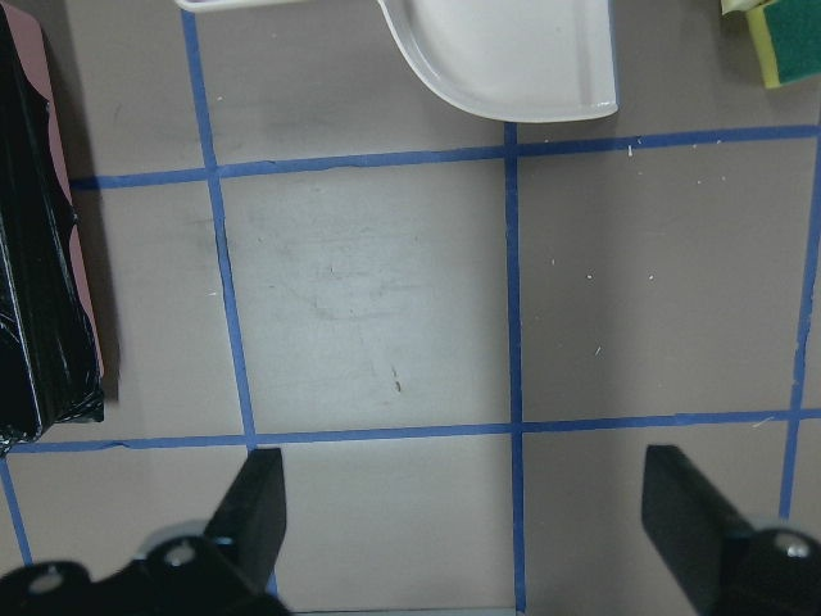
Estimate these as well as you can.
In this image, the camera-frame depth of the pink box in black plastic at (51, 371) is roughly 443 millimeters.
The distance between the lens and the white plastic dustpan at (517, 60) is 447 millimeters.
